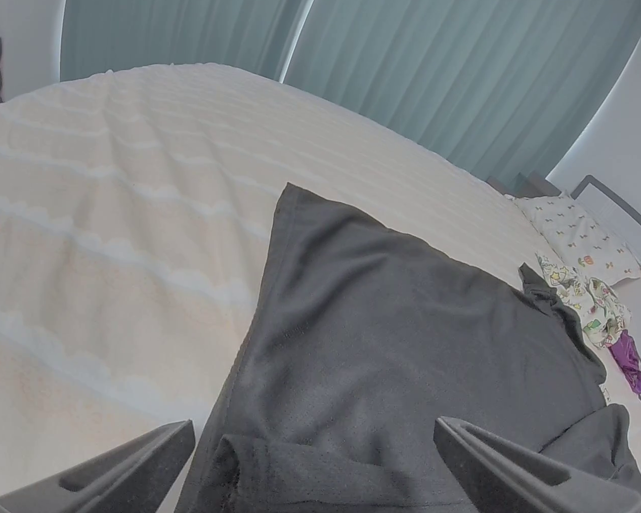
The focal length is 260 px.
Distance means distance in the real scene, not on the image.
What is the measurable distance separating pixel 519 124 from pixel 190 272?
196.2cm

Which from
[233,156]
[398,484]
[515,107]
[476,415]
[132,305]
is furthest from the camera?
[515,107]

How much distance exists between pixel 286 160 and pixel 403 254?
0.674 feet

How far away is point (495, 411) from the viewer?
0.538 feet

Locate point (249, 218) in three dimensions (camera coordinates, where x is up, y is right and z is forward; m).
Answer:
(0.033, -0.060, 0.222)

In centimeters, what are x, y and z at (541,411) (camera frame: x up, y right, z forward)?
(-14.3, 22.2, 18.4)

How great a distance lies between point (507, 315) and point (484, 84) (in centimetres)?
157.4

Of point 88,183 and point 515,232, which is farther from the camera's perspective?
point 515,232

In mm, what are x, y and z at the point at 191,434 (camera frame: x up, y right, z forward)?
(-68, -51, 81)

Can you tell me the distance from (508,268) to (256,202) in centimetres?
46.2

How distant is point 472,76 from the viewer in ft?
3.97

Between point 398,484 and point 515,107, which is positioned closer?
point 398,484

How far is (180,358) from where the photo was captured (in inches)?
4.57

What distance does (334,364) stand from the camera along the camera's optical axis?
14.1 cm

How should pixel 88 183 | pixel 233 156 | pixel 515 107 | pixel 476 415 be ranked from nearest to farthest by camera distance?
1. pixel 476 415
2. pixel 88 183
3. pixel 233 156
4. pixel 515 107

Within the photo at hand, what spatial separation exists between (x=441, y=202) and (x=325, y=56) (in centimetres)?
119.5

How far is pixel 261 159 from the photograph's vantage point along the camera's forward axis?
0.33m

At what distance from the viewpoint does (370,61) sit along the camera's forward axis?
4.057 feet

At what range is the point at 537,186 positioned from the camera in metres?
1.42

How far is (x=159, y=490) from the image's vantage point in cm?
5.2

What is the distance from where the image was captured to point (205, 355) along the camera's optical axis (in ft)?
0.40

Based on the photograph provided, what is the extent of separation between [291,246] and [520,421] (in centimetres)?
24.4

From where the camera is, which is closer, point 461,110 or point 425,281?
point 425,281
